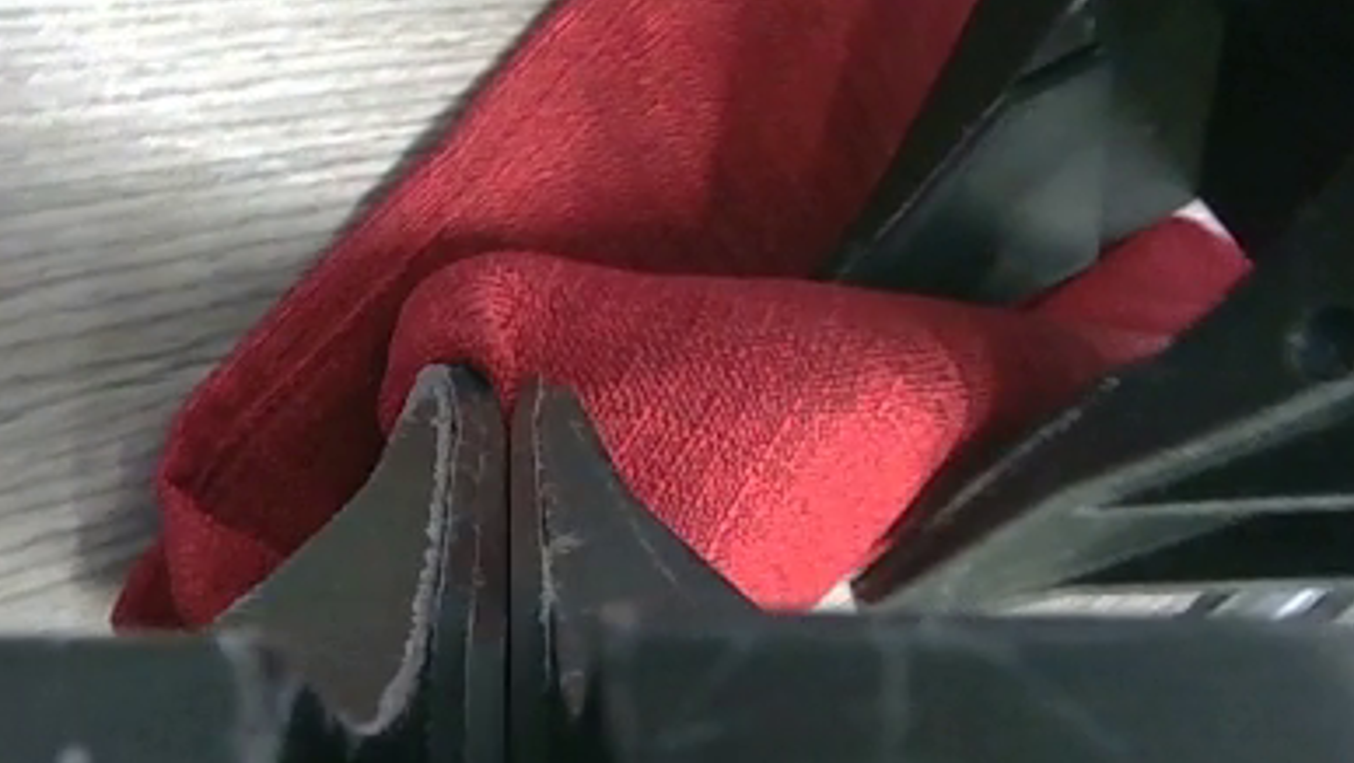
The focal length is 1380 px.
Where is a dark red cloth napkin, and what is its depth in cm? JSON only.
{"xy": [617, 229], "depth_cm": 19.1}
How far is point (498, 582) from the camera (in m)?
0.094
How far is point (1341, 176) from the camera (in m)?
0.141
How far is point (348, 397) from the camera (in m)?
0.166
